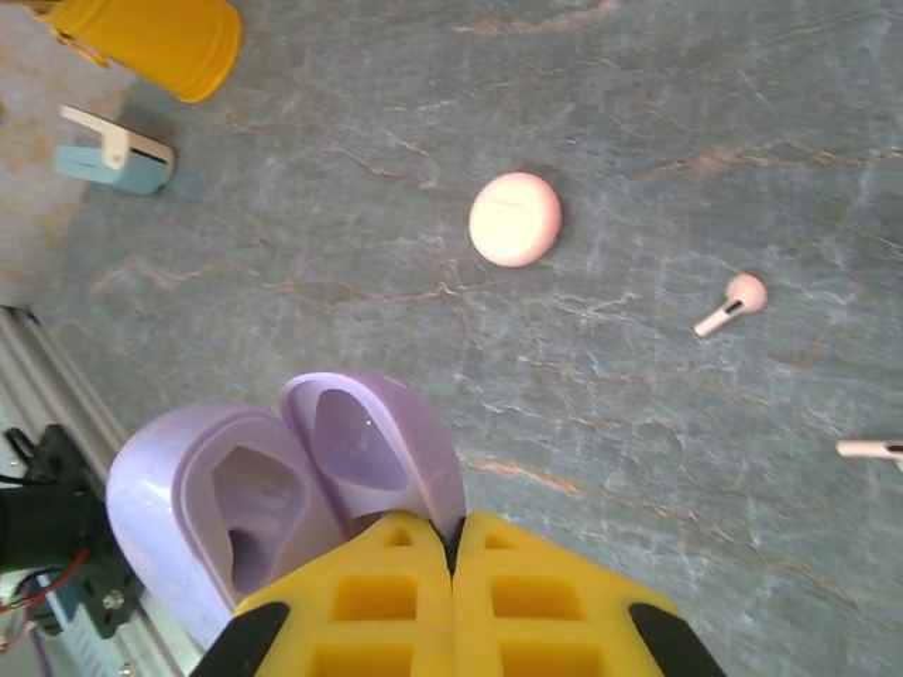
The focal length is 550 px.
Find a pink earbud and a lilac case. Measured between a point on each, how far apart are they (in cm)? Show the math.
Pink earbud: at (748, 295), depth: about 23.0 cm
Lilac case: at (230, 494), depth: about 7.8 cm
Difference across the image: about 15.9 cm
Depth difference = 23.0 - 7.8 = 15.2 cm
Straight-line distance = sqrt(difference across the image^2 + depth difference^2) = sqrt(15.9^2 + 15.2^2) = 22.0 cm
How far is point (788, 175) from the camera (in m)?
0.240
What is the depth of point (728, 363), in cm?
24.0
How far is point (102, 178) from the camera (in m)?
0.468
